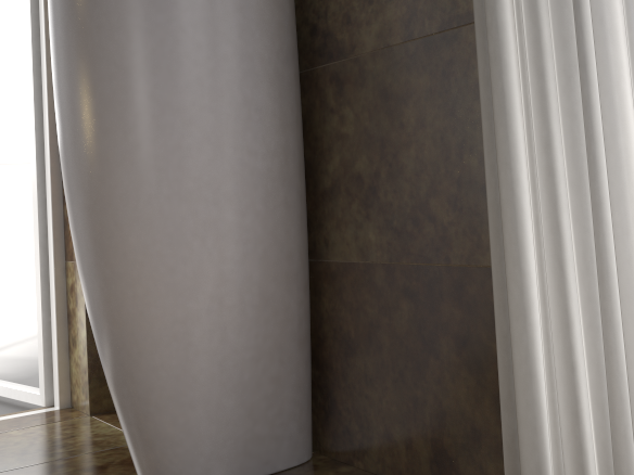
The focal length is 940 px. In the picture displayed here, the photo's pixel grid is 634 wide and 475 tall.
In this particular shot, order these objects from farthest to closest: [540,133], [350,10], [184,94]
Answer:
[350,10] > [184,94] > [540,133]

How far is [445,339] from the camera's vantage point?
4.88ft

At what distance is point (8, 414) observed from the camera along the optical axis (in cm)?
239

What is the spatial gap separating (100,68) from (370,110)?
18.1 inches

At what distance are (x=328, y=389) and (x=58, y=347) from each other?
0.90 m

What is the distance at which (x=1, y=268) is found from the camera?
263 centimetres

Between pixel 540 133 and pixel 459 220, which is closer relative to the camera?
pixel 540 133

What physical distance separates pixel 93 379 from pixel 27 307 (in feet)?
1.17

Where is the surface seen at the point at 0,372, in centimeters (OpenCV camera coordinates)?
(-87, 36, 266)

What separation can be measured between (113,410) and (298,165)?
0.96 meters

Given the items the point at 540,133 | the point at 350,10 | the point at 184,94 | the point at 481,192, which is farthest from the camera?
the point at 350,10

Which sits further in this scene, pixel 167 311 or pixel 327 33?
pixel 327 33

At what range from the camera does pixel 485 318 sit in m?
1.41

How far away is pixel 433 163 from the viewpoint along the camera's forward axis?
1467 mm

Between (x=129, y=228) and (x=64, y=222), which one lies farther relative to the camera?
(x=64, y=222)

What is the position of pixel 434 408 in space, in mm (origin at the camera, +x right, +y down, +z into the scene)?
(183, 260, 1526)

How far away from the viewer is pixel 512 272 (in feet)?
4.14

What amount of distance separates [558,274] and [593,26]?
31 cm

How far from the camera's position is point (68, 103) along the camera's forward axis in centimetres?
158

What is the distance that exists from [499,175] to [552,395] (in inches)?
11.3

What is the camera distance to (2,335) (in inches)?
104

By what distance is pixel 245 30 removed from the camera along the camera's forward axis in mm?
1544

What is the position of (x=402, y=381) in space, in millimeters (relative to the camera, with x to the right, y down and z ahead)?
(139, 229, 1591)
